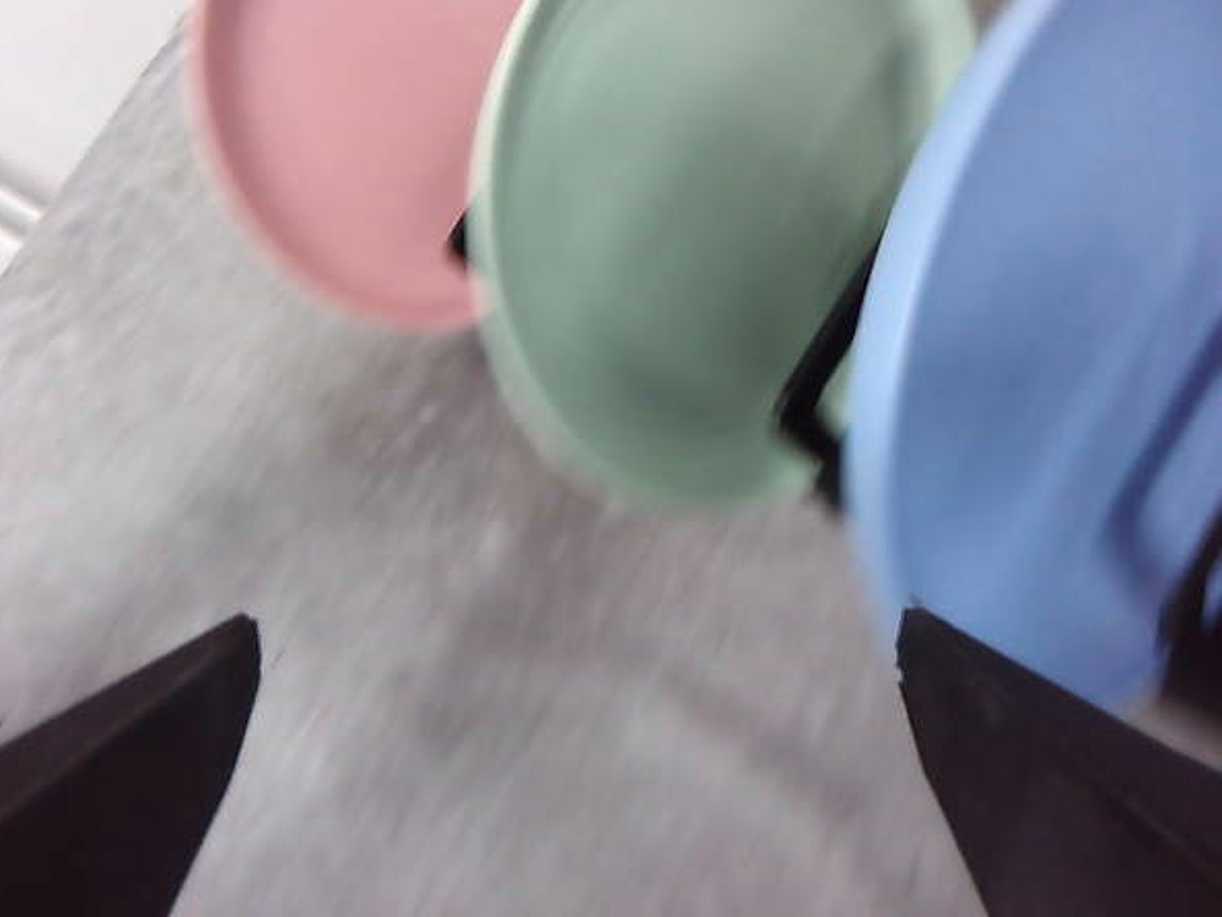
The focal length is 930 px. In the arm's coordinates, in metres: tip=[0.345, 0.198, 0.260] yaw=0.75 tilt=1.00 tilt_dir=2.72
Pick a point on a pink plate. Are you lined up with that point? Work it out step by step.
Pink plate: at (345, 46)
Where the gripper would land, going straight down: (943, 823)
Error right in the picture ≈ -0.155 m
Error up in the picture ≈ 0.288 m
Picture right, in the arm's axes = (cos(yaw), sin(yaw)) = (cos(0.75), sin(0.75)) = (0.732, 0.682)
Picture up, in the arm's axes = (-sin(yaw), cos(yaw)) = (-0.682, 0.732)
Move = error right · picture right + error up · picture up = -0.155 · (0.732, 0.682) + 0.288 · (-0.682, 0.732) = (-0.310, 0.105) m
New position = tip + move = (0.345, 0.198) + (-0.310, 0.105) = (0.035, 0.303) m
Distance to move = √((-0.310)² + 0.105²) = 0.327 m
Lined up (within 0.02 m)? 0.327 ≥ 0.02, so no
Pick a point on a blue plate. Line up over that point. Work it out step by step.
Blue plate: at (1037, 437)
Where the gripper would land, going straight down: (943, 823)
Error right in the picture ≈ 0.056 m
Error up in the picture ≈ 0.079 m
Picture right, in the arm's axes = (cos(yaw), sin(yaw)) = (cos(0.75), sin(0.75)) = (0.732, 0.682)
Picture up, in the arm's axes = (-sin(yaw), cos(yaw)) = (-0.682, 0.732)
Move = error right · picture right + error up · picture up = 0.056 · (0.732, 0.682) + 0.079 · (-0.682, 0.732) = (-0.013, 0.096) m
New position = tip + move = (0.345, 0.198) + (-0.013, 0.096) = (0.332, 0.294) m
Distance to move = √((-0.013)² + 0.096²) = 0.097 m
Already lined up (within 0.02 m)? 0.097 ≥ 0.02, so no
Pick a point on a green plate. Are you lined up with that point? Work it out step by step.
Green plate: at (711, 102)
Where the gripper would land, going straight down: (943, 823)
Error right in the picture ≈ -0.008 m
Error up in the picture ≈ 0.196 m
Picture right, in the arm's axes = (cos(yaw), sin(yaw)) = (cos(0.75), sin(0.75)) = (0.732, 0.682)
Picture up, in the arm's axes = (-sin(yaw), cos(yaw)) = (-0.682, 0.732)
Move = error right · picture right + error up · picture up = -0.008 · (0.732, 0.682) + 0.196 · (-0.682, 0.732) = (-0.140, 0.138) m
New position = tip + move = (0.345, 0.198) + (-0.140, 0.138) = (0.205, 0.336) m
Distance to move = √((-0.140)² + 0.138²) = 0.197 m
Lined up (within 0.02 m)? 0.197 ≥ 0.02, so no
